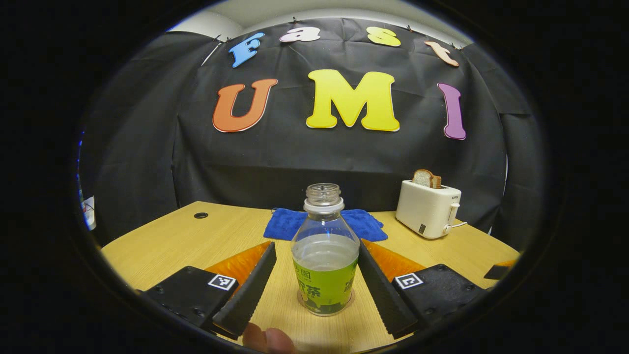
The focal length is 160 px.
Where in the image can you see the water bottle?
(325, 256)

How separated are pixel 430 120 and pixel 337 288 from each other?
698mm

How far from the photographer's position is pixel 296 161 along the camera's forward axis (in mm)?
532

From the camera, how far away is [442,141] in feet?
1.597

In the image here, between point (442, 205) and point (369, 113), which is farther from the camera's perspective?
point (369, 113)

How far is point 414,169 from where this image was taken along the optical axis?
50.2 cm

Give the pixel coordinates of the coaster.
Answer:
[300,299]

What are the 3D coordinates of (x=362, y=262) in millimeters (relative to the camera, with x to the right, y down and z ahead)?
(44, 85, 120)

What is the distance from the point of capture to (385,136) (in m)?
0.491

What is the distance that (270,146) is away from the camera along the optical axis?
534 mm

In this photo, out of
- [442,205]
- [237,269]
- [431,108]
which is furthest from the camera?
[431,108]

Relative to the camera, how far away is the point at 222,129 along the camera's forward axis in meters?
0.538

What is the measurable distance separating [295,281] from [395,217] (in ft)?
1.394

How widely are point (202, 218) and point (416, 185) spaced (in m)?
0.658

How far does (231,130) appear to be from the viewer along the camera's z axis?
53.8 centimetres

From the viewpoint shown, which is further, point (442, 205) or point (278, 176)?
point (278, 176)

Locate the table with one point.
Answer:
(162, 246)

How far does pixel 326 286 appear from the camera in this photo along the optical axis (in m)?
0.110

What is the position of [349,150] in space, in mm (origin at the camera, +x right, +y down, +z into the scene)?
(118, -116, 509)

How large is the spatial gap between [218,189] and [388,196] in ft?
2.264
